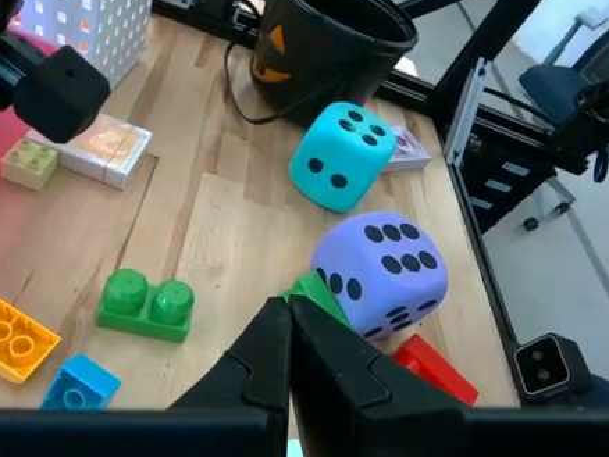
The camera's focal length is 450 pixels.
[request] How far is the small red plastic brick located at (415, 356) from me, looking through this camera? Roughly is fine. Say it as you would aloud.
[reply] thirty-five centimetres
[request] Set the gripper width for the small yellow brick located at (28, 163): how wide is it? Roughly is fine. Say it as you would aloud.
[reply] four centimetres
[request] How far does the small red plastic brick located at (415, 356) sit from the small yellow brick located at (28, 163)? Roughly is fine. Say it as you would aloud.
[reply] thirty-four centimetres
